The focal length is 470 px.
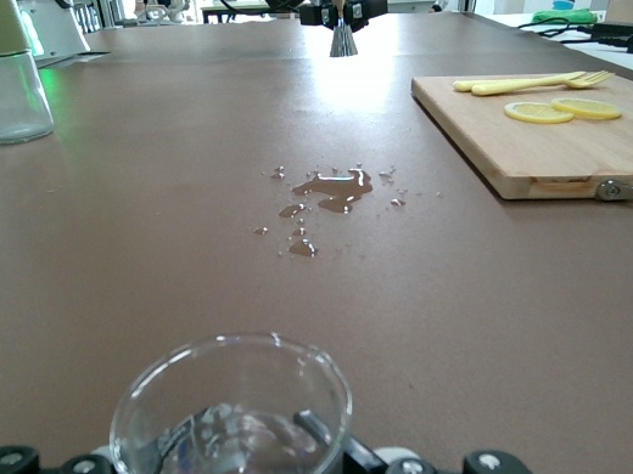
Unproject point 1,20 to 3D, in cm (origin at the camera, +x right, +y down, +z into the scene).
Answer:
(-29.7, -20.5, 43.5)

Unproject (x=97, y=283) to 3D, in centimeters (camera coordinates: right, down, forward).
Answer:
(-11.7, 2.5, 24.7)

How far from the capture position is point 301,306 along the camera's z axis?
226 millimetres

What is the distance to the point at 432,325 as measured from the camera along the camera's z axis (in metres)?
0.211

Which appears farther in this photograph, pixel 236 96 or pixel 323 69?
pixel 323 69

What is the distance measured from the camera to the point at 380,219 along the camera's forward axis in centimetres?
30.2

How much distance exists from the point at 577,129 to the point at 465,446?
1.087ft

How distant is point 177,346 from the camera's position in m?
0.202

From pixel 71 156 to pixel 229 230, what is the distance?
23.3 cm

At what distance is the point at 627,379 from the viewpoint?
0.182 metres

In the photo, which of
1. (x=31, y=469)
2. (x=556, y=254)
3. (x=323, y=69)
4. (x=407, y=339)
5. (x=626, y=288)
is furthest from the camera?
(x=323, y=69)

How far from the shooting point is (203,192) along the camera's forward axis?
13.67 inches

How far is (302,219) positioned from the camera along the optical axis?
1.001 feet

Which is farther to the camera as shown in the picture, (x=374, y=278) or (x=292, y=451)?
(x=374, y=278)

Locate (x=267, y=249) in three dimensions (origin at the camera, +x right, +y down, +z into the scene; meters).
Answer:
(-0.029, 0.008, 0.273)

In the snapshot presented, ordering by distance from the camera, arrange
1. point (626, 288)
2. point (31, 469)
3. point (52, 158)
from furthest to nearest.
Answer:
point (52, 158) → point (626, 288) → point (31, 469)

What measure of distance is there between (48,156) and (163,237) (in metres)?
0.228

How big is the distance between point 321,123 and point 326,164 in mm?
119

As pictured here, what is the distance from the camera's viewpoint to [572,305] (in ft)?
0.727

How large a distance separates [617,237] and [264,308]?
0.679 feet

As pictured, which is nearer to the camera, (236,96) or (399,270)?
(399,270)

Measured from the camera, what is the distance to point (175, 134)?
48.0 centimetres

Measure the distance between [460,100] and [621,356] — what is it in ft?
1.147
